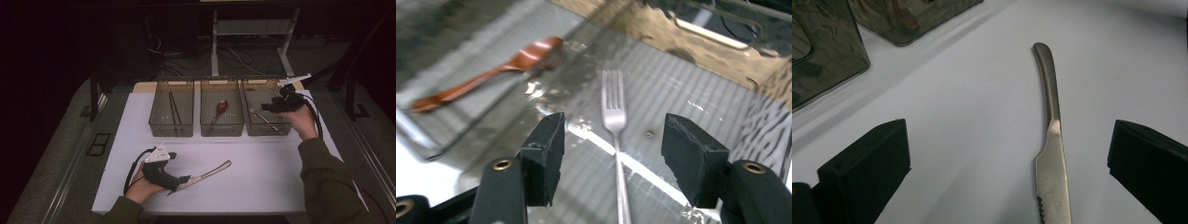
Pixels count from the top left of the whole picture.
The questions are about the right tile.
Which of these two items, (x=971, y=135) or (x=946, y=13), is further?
(x=946, y=13)

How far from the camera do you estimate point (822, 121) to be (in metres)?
0.144

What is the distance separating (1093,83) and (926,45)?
172 mm

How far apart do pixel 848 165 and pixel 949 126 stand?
9.7 cm

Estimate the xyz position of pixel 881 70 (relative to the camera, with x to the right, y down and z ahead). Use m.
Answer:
(-0.095, -0.037, 0.182)

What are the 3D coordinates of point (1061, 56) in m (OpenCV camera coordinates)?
(0.078, -0.061, 0.228)

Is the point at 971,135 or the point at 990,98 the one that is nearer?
the point at 971,135

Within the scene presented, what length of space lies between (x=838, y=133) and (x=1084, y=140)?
0.583 feet

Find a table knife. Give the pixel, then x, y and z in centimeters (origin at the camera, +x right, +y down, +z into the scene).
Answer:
(1051,156), at (4.4, 3.2, 14.7)

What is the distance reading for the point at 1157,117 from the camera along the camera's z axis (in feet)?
0.615

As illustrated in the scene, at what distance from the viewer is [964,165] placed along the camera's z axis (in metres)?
0.137

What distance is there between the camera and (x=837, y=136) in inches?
5.45

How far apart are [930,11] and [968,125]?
0.129 metres

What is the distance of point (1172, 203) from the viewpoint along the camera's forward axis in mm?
62

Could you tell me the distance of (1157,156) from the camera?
0.065m

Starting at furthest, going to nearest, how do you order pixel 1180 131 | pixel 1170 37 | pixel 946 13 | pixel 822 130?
pixel 1170 37
pixel 946 13
pixel 1180 131
pixel 822 130

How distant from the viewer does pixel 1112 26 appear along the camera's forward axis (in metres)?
0.286

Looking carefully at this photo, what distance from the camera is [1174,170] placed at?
0.060 m
